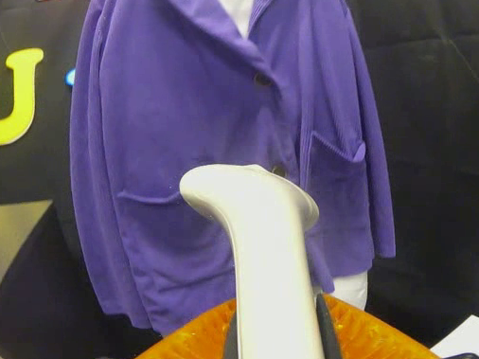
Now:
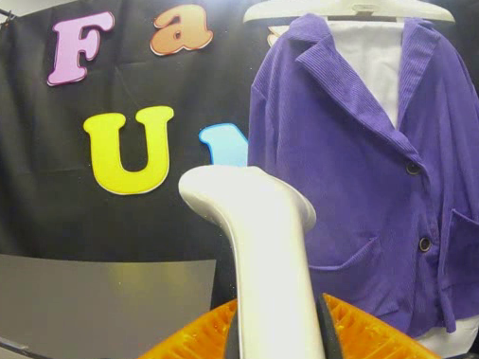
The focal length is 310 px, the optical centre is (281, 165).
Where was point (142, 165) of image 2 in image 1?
[8, 112]
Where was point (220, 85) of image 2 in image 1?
hidden
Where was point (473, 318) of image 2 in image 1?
[358, 277]
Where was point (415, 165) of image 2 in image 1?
[263, 76]
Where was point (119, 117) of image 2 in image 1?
out of view
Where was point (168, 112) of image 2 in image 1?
[38, 54]
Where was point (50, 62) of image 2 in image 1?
out of view
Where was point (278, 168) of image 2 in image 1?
[101, 78]
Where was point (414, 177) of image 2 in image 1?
[263, 90]
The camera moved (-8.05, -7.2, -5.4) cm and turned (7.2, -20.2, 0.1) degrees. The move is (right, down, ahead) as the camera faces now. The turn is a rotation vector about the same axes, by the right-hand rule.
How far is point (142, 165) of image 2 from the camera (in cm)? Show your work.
In image 1: (8, 112)
Lens distortion: too large to triangulate
Depth by eye ≈ 90.6 cm
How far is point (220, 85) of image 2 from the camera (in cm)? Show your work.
In image 1: hidden, so can't triangulate
Depth by eye ≈ 96.6 cm
